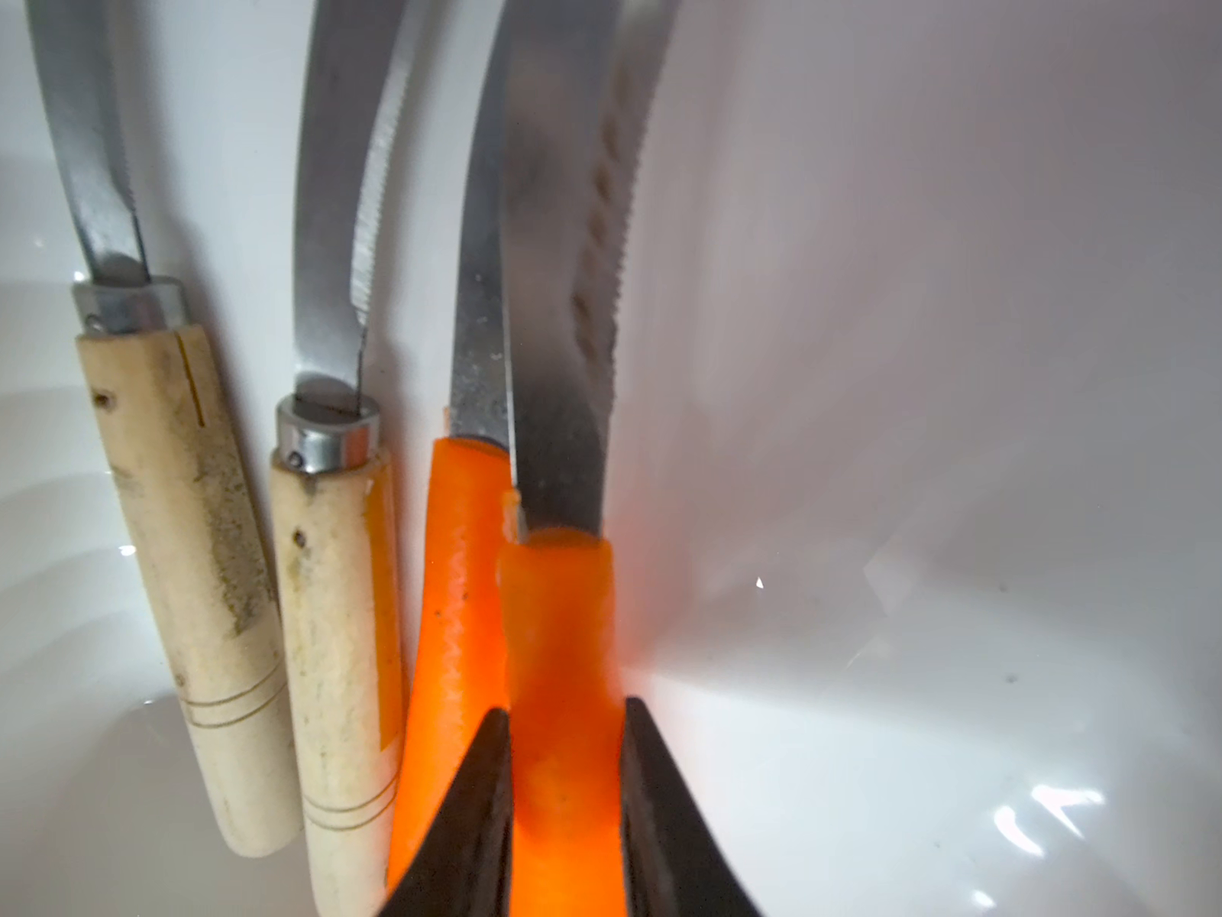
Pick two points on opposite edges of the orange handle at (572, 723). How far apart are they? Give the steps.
Actual span ≈ 1.8 cm
Edge pixels: (511, 725), (622, 722)
Span in pixels = √((622 − 511)² + (725 − 722)²) = 111 px
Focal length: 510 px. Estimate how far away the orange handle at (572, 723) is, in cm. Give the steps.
Depth = focal length × actual span / span in pixels = 510 × 1.8 / 111 = 8.3 cm
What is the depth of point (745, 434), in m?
0.083
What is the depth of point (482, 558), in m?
0.091
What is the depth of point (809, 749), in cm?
10.1
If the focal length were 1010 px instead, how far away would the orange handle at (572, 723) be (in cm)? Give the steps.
Depth = focal length × actual span / span in pixels = 1010 × 1.8 / 111 = 16.4 cm
